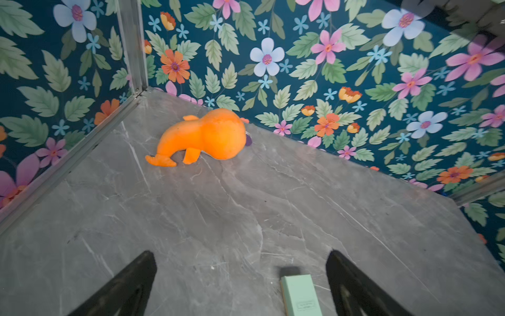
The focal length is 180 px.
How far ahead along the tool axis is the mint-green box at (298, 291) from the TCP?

104 mm

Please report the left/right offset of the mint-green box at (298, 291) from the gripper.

89 mm to the right

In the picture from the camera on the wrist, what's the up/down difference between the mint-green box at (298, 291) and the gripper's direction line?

222 mm down

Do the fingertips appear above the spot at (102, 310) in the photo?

yes

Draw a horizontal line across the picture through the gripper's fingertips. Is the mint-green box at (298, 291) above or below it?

below

